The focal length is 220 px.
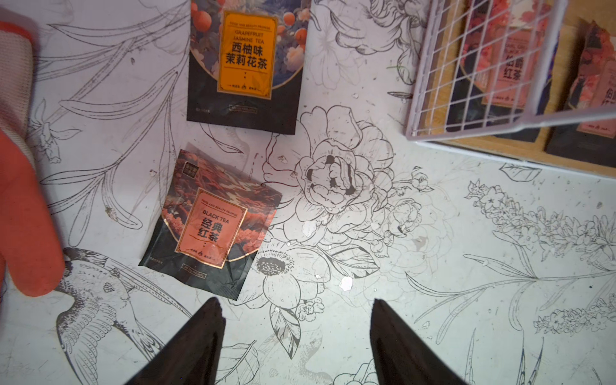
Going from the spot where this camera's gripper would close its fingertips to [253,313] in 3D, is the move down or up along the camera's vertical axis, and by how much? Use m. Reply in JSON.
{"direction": "down", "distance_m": 0.047}

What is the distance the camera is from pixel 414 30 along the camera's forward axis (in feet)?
0.527

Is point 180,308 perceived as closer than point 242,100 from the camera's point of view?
No

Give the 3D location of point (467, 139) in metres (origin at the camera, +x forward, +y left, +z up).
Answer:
(0.162, -0.127, 0.034)

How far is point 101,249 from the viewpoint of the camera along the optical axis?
160 millimetres

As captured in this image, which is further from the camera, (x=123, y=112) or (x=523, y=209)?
(x=523, y=209)

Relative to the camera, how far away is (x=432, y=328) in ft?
0.653

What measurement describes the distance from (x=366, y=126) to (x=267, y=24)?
0.097 metres

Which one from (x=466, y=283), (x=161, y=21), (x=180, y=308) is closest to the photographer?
(x=161, y=21)

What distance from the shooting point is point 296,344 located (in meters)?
0.187

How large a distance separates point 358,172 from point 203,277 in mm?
142

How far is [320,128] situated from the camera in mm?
164

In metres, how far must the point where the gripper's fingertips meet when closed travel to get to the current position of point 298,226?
0.081

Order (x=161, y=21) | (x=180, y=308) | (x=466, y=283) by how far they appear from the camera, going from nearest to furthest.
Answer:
(x=161, y=21) < (x=180, y=308) < (x=466, y=283)

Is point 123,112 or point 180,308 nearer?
point 123,112

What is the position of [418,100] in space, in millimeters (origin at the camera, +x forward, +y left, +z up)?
(161, -90, 61)

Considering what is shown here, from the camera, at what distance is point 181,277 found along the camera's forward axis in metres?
0.165

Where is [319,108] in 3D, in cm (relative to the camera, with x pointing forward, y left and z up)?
(16.2, -1.6, 5.6)

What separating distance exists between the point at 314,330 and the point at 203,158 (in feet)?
0.533

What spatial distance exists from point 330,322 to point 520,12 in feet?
0.852

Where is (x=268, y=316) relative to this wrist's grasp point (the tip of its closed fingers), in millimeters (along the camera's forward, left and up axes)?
(85, 25, -50)

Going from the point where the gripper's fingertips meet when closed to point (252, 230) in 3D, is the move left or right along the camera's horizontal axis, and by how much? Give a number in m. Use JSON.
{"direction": "left", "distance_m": 0.035}

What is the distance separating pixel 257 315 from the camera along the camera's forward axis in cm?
18.0

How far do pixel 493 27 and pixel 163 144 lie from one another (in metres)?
0.242

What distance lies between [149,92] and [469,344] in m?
0.339

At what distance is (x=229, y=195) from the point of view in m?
0.158

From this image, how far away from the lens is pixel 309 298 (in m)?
0.182
